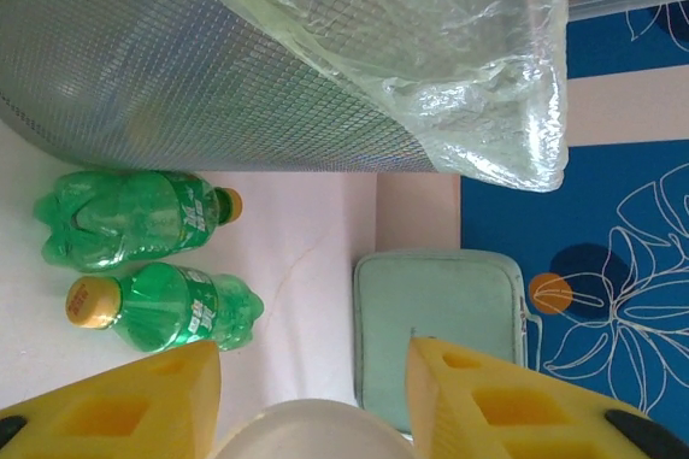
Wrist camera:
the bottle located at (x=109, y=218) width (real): 5.5 cm
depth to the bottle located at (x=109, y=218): 27.7 cm
